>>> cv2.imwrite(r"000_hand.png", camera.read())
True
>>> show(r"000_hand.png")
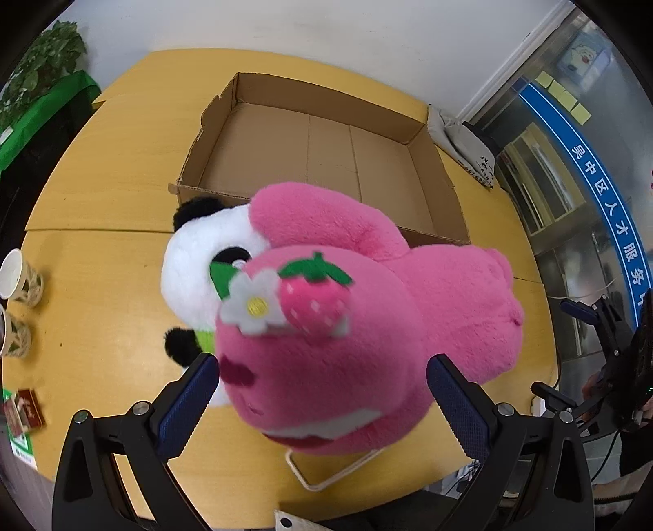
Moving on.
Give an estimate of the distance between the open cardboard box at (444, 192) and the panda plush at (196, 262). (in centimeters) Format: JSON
{"result_cm": 45.6}
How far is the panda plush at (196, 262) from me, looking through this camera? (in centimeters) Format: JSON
{"result_cm": 17.4}
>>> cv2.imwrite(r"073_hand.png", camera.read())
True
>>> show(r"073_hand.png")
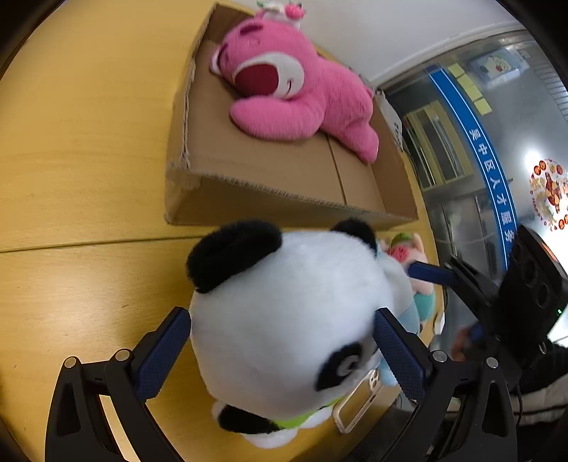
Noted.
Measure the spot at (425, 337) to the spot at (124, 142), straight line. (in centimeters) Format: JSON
{"result_cm": 84.6}
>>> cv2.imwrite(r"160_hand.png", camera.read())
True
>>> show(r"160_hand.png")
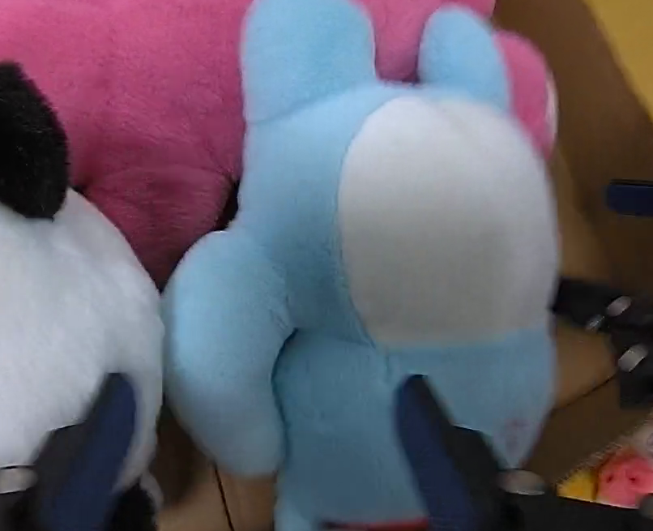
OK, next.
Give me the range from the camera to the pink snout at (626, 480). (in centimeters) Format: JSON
{"result_cm": 24.7}
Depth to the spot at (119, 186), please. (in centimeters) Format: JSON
{"result_cm": 19.3}
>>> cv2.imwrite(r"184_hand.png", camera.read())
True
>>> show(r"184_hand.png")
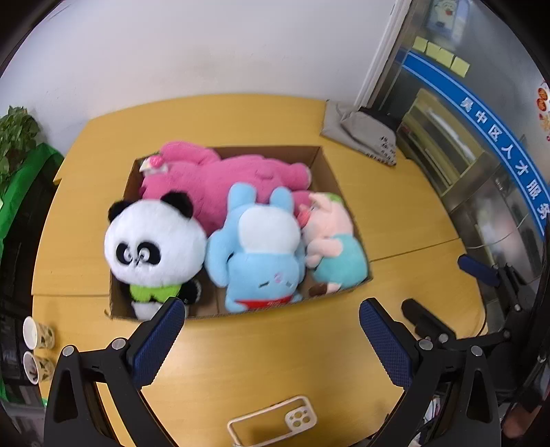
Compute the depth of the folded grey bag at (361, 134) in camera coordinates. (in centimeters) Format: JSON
{"result_cm": 65.3}
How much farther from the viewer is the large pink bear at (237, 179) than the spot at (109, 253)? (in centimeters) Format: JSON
{"result_cm": 11.6}
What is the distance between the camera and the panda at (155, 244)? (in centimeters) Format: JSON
{"result_cm": 24.1}
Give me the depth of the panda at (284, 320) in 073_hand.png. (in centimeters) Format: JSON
{"result_cm": 9.6}
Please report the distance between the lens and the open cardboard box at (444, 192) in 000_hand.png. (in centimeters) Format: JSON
{"result_cm": 43.4}
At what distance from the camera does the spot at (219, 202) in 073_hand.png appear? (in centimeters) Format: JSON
{"result_cm": 16.0}
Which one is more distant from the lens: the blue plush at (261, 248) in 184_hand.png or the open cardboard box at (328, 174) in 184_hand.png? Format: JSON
{"result": "open cardboard box"}
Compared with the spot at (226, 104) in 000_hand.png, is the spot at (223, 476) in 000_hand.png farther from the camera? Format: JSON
{"result": false}
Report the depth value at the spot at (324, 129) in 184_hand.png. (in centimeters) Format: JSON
{"result_cm": 64.3}
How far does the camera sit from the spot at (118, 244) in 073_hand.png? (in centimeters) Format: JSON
{"result_cm": 15.5}
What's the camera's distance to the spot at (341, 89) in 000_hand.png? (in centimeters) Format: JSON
{"result_cm": 59.6}
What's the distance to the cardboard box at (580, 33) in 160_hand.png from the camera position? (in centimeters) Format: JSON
{"result_cm": 28.2}
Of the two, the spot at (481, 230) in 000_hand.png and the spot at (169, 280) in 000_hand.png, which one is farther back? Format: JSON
{"result": "spot at (481, 230) in 000_hand.png"}
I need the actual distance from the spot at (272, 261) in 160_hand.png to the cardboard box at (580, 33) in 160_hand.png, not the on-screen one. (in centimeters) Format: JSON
{"result_cm": 27.9}
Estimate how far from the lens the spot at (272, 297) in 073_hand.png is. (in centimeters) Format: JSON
{"result_cm": 10.0}
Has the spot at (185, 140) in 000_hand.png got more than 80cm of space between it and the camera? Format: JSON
{"result": false}
